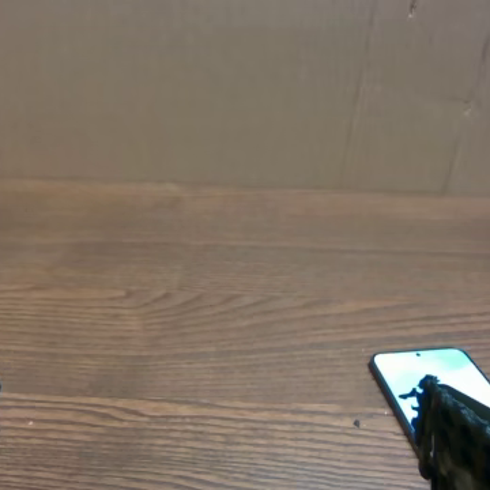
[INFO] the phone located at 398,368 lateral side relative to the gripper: right
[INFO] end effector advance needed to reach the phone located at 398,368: 17.8 cm
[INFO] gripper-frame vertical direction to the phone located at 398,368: down
